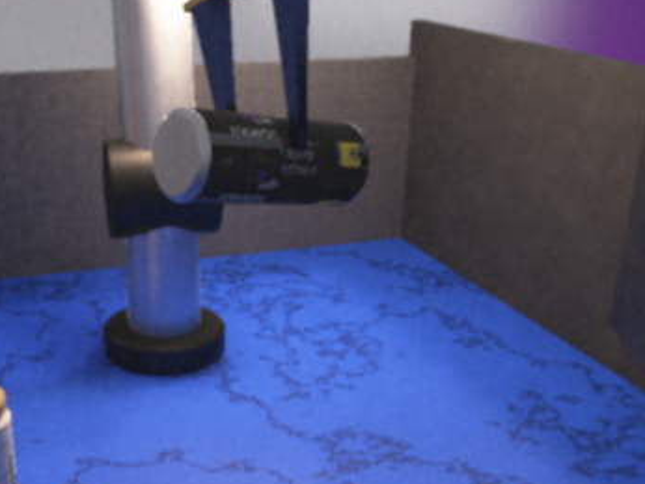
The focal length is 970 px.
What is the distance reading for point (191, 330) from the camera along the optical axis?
104.4 cm

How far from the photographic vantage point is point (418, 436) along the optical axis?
920 mm

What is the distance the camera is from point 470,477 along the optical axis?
33.67 inches

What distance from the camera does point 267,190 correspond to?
1.869ft
